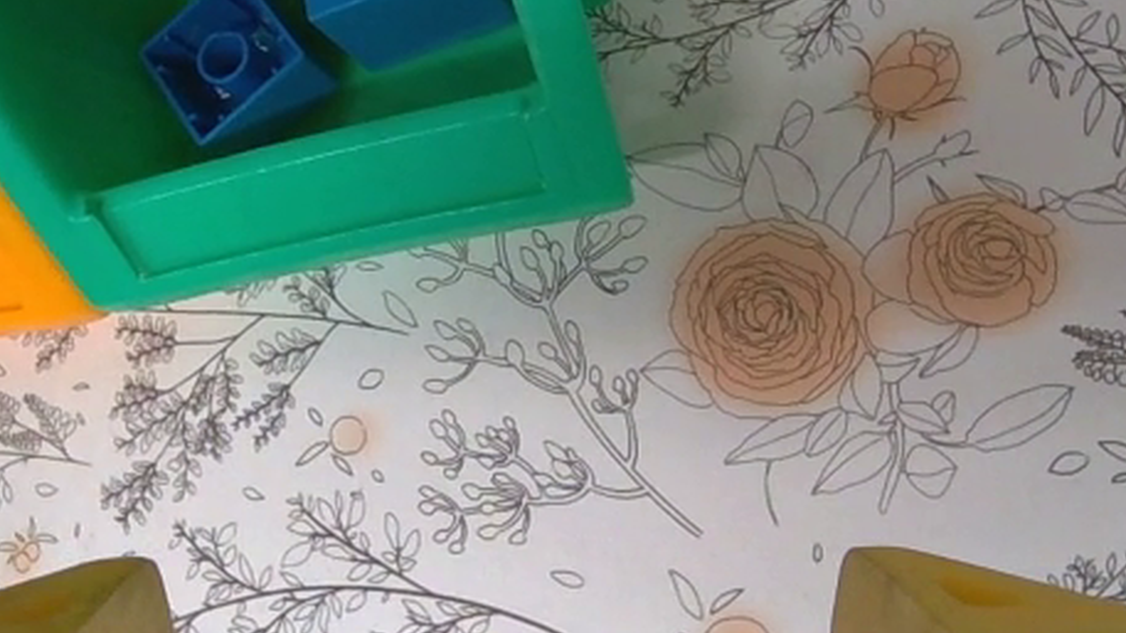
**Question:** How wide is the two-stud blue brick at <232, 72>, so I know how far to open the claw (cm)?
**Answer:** 3.1

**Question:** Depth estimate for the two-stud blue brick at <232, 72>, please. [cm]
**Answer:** 22.8

